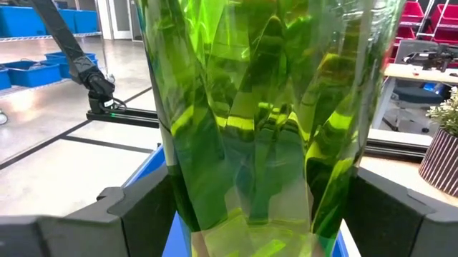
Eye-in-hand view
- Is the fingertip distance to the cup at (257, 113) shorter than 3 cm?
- No.
